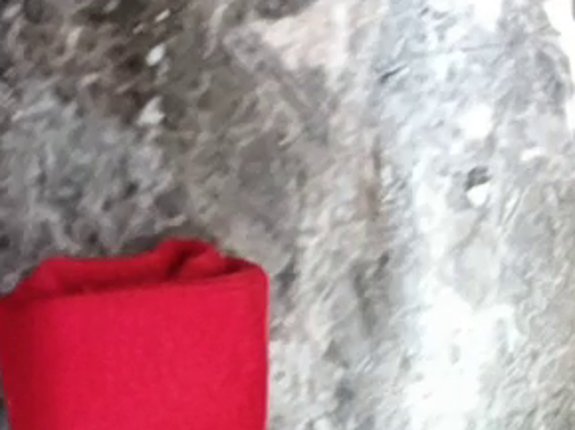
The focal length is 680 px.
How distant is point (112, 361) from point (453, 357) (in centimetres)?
6.2

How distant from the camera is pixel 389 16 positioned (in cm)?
10.3

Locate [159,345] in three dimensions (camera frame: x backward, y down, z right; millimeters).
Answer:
(-70, 14, -13)

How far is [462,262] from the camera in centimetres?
10.9

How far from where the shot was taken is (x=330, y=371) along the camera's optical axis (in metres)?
0.107

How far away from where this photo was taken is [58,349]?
6.8 centimetres

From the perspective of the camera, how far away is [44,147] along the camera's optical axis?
0.098 meters

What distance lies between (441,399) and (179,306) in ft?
0.192

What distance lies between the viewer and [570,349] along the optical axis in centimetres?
11.3

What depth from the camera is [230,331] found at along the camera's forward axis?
0.245 ft

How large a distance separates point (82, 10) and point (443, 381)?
3.27 inches

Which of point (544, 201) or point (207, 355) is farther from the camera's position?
point (544, 201)

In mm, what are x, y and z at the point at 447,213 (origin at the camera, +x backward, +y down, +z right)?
(-107, 0, 25)

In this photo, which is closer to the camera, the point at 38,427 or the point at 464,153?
the point at 38,427

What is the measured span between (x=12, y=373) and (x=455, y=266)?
69mm

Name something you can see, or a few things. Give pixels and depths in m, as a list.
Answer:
- socks [129,411]: 0.070 m

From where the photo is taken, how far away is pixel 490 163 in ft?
0.353
